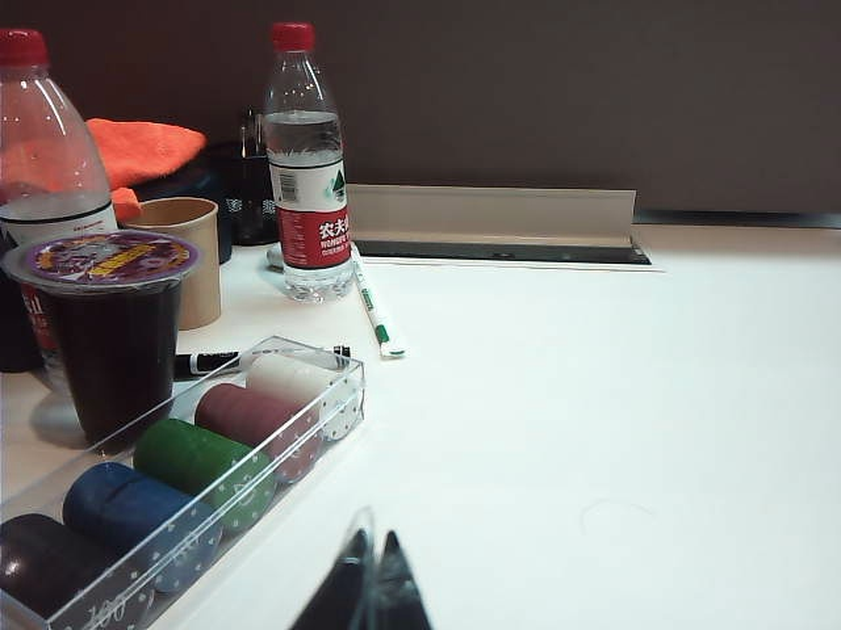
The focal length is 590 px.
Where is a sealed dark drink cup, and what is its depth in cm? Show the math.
Position in the image: (113, 328)
Edge pixels: (89, 234), (167, 398)
Span in pixels = √((167 - 89)² + (398 - 234)²) = 182 px
Real span ≈ 10.6 cm
Depth = focal length × real span / span in pixels = 590 × 10.6 / 182 = 34.4 cm
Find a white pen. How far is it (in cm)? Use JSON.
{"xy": [373, 309], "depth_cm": 52.7}
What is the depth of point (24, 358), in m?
0.439
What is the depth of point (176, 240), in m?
0.362
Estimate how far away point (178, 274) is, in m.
0.320
